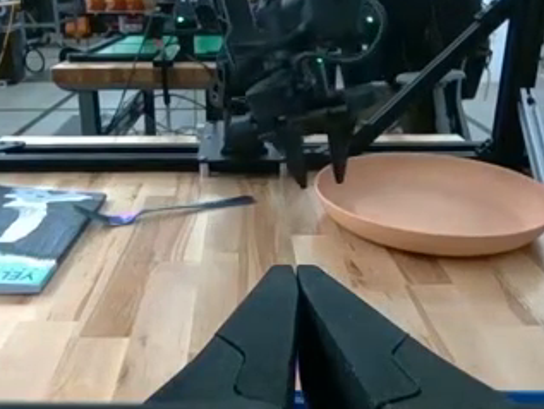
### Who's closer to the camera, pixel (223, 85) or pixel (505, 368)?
Pixel (505, 368)

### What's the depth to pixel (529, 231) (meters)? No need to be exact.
~0.53 m

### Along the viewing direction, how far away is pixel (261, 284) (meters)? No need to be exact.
~0.10 m

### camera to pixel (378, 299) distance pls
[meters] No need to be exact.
~0.47 m

